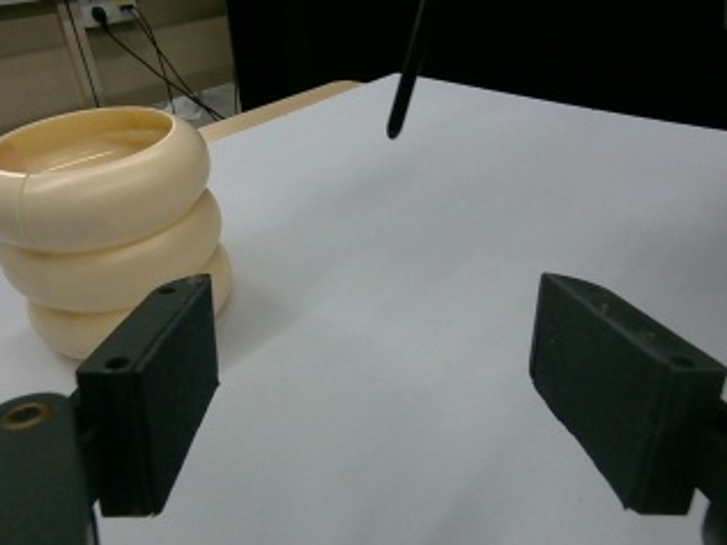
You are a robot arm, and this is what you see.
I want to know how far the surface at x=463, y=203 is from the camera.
Around 36.9 cm.
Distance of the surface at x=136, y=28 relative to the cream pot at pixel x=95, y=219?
roughly 162.4 cm
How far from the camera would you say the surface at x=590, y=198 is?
The camera is 37.3 cm from the surface at x=590, y=198.
